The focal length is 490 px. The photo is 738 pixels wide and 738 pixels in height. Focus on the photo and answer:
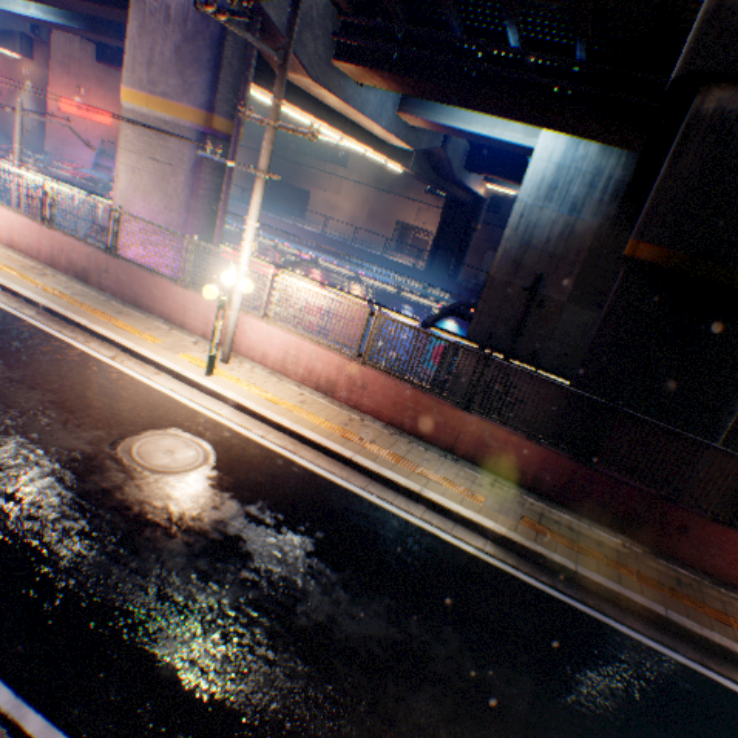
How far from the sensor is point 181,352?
11.3 m

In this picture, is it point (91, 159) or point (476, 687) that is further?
point (91, 159)

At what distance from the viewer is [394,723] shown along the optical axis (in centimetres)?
464

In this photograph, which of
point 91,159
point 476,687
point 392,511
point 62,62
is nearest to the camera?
point 476,687

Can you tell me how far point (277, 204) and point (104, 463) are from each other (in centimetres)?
6080

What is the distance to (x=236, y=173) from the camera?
62759 millimetres

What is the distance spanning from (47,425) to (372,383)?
5.85m

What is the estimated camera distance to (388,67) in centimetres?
1519

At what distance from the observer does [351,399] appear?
1096cm

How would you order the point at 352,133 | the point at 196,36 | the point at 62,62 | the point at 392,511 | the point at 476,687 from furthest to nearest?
the point at 62,62, the point at 352,133, the point at 196,36, the point at 392,511, the point at 476,687

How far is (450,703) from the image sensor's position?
16.4 ft

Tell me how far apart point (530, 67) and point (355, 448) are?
11496 millimetres

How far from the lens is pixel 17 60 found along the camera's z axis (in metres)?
39.9

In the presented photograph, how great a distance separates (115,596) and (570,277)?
18223 mm

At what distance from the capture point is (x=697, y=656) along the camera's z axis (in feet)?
22.0

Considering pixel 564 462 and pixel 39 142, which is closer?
pixel 564 462

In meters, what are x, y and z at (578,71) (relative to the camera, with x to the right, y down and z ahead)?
(5.49, -7.73, 13.14)

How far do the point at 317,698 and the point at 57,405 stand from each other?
6.37 metres

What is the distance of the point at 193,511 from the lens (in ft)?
22.0

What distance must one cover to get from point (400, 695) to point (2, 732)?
11.2 feet

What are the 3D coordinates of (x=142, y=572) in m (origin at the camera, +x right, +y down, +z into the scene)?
(-2.54, 2.30, 5.54)

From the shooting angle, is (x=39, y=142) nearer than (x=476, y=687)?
No

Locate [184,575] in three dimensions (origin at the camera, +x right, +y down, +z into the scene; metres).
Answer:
(-2.12, 2.39, 5.66)
